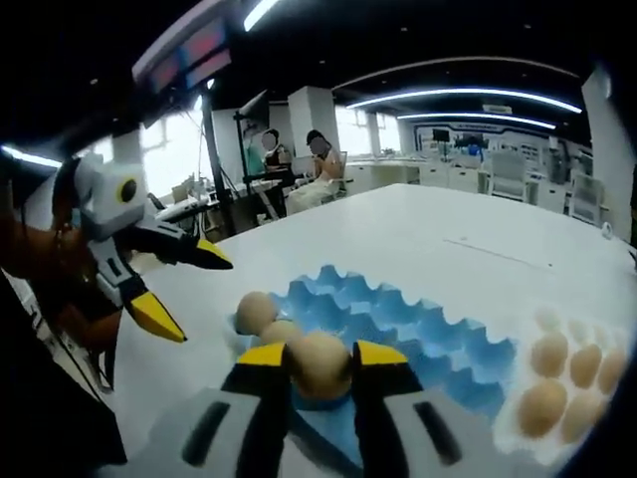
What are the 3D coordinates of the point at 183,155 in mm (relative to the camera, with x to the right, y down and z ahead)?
(-2713, -1793, 3200)

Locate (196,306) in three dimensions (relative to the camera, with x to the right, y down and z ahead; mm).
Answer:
(-185, 89, 264)

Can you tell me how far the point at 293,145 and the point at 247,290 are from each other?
4.927 meters

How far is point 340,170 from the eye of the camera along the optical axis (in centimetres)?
217.6

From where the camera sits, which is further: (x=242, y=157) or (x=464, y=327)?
(x=242, y=157)

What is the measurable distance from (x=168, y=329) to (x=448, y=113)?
6.981 metres

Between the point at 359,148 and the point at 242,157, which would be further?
the point at 359,148

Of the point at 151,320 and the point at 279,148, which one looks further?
the point at 279,148

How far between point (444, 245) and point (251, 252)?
38.8 cm

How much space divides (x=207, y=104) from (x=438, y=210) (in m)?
0.848

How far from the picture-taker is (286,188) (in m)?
2.383

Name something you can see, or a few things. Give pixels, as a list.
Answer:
- blue egg tray (418, 334)
- white tray (587, 422)

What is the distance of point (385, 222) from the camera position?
1.613 feet

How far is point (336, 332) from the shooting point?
0.172 metres

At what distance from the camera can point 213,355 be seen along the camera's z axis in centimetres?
18.1

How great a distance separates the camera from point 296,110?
3.792 m

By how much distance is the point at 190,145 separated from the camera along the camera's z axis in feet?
10.568

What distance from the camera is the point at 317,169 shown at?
2.230 metres
